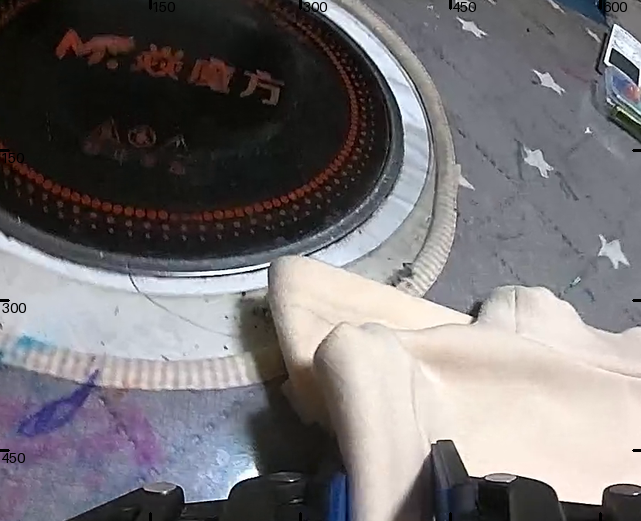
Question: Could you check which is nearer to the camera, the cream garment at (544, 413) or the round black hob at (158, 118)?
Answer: cream garment

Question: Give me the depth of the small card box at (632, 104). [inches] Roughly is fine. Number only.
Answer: 16

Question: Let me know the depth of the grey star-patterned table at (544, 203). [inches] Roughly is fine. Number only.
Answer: 11

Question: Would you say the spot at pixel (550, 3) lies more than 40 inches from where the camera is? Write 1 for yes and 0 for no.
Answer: 0

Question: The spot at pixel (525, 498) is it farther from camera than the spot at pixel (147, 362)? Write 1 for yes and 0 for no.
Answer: 0

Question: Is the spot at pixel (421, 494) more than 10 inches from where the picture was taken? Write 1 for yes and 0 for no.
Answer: 0

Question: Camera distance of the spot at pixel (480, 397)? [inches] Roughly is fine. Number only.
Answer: 7

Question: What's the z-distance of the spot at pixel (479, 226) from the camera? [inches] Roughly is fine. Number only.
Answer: 10

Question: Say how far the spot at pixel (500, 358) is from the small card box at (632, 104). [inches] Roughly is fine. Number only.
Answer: 13

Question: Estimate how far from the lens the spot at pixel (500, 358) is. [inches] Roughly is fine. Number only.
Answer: 7

